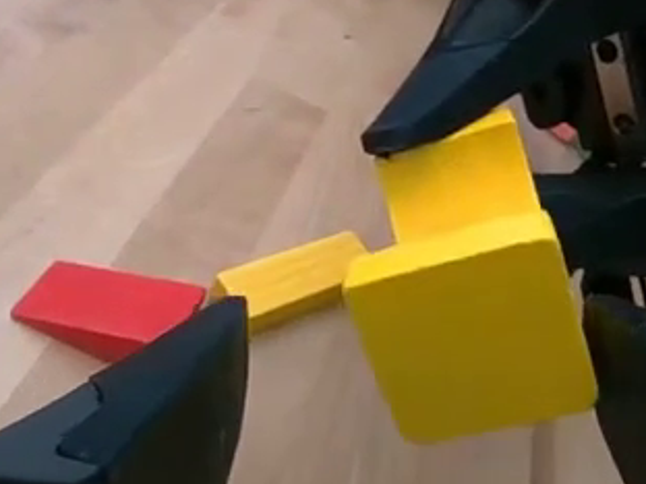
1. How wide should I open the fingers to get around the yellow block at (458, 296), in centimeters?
3 cm.
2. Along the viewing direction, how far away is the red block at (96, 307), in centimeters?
24 cm.
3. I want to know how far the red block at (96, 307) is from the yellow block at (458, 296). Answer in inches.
7 in.
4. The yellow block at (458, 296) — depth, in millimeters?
92 mm.
